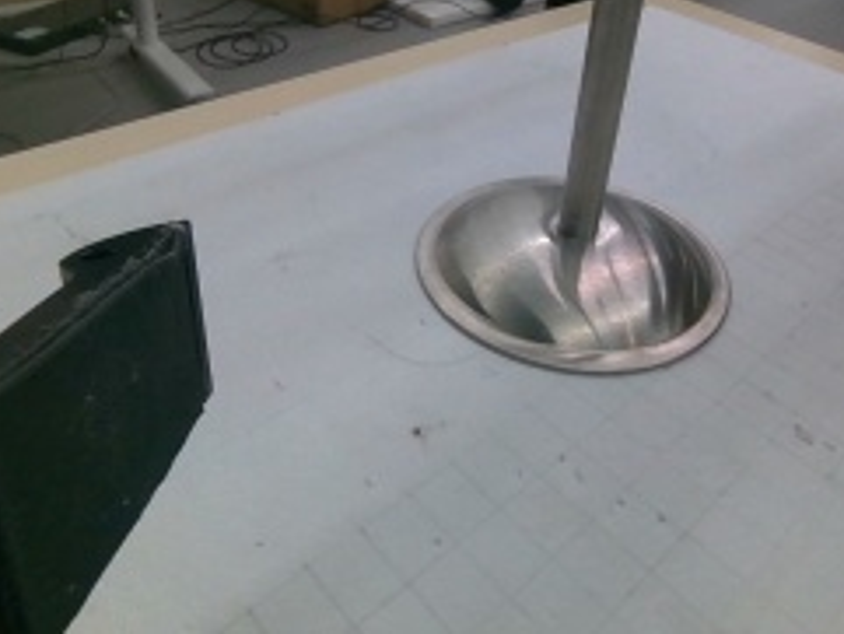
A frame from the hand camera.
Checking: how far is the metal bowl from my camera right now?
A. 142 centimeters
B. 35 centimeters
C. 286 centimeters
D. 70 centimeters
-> B
